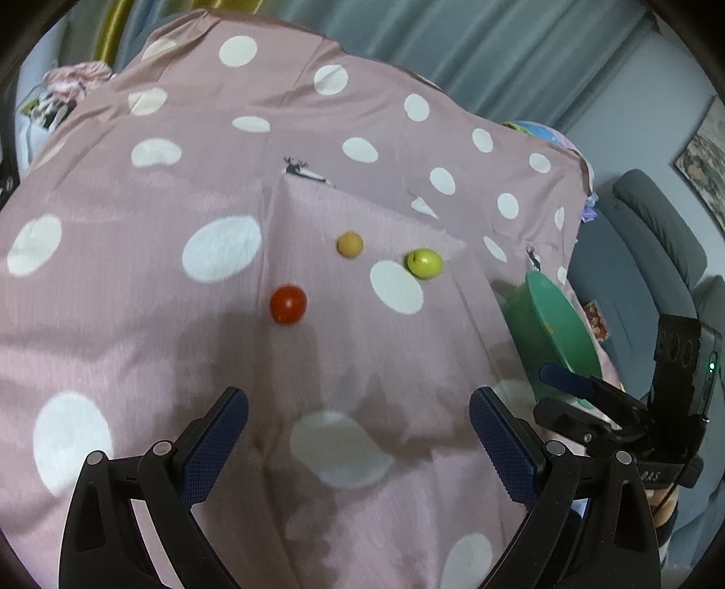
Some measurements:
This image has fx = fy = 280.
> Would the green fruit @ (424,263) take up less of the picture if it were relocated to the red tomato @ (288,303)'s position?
no
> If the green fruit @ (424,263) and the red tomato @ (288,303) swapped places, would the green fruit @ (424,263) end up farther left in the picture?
yes
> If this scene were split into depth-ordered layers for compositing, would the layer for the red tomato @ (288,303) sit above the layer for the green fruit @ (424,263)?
yes
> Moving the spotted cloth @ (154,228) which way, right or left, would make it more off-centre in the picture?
left
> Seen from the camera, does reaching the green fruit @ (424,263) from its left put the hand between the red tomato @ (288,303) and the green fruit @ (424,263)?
yes
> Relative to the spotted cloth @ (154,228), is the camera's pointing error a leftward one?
no
